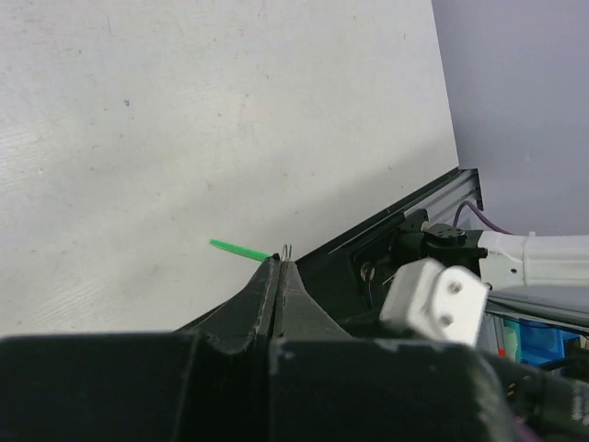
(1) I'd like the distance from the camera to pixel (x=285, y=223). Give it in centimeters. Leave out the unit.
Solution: 44.5
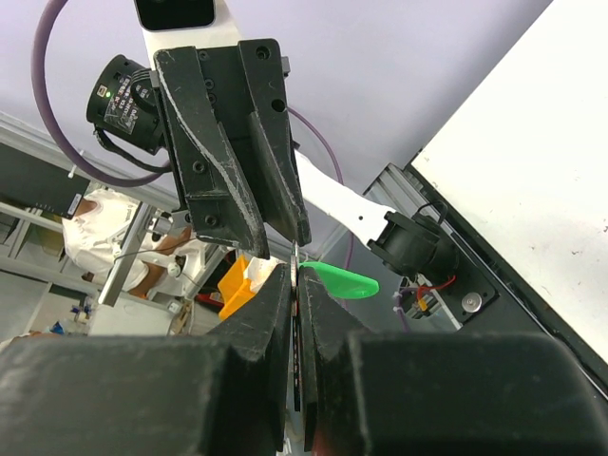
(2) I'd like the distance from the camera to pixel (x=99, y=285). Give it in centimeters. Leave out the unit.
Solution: 282.3
